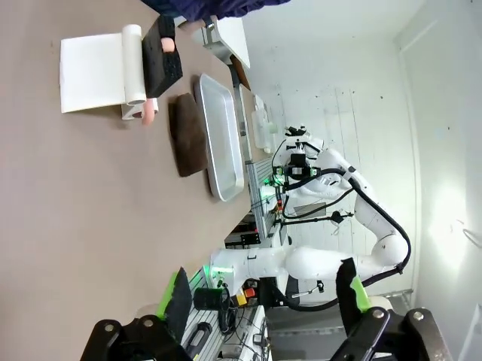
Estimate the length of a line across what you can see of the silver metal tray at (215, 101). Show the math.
True size ≈ 37.3 cm
Edge pixels: (211, 78), (231, 198)
Apparent size = √((231 - 211)² + (198 - 78)²) = 122 px
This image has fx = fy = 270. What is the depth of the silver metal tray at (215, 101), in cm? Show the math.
Distance = focal length × true size / apparent size = 270 × 37.3 / 122 = 82.5 cm
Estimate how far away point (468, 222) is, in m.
1.901
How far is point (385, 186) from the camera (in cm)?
345.4
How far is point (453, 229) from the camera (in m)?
2.234
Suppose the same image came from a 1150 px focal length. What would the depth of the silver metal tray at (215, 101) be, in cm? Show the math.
Distance = focal length × true size / apparent size = 1150 × 37.3 / 122 = 351.6 cm
